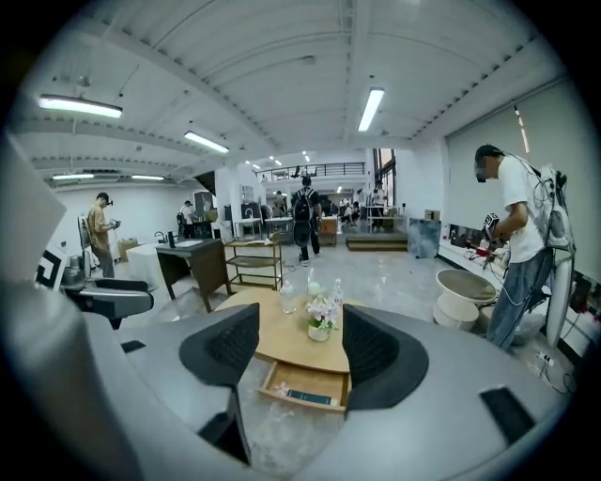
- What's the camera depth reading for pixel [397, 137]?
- around 2.75 m
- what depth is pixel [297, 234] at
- around 2.50 m
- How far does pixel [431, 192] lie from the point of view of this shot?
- around 2.46 m
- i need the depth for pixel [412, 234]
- around 2.66 m
